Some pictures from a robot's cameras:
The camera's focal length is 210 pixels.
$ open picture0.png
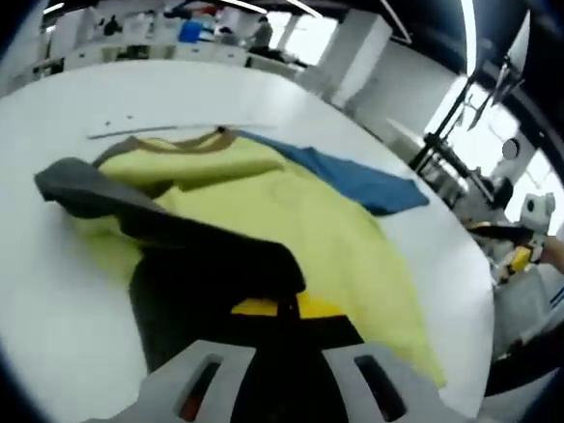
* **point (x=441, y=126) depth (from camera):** 0.585 m
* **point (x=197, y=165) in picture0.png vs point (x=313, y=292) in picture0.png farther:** Point (x=197, y=165) in picture0.png
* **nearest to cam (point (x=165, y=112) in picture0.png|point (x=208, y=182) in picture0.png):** Point (x=208, y=182) in picture0.png
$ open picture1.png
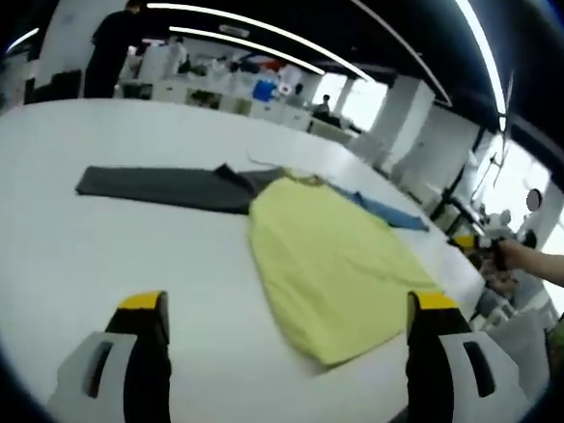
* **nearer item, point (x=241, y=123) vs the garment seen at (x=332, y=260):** The garment seen at (x=332, y=260)
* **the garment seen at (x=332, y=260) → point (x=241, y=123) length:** 0.771 m
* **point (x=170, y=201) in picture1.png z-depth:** 0.274 m
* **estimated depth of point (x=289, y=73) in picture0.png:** 2.095 m
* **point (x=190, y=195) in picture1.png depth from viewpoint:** 0.302 m
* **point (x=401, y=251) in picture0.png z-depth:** 0.226 m
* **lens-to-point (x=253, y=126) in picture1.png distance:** 0.851 m
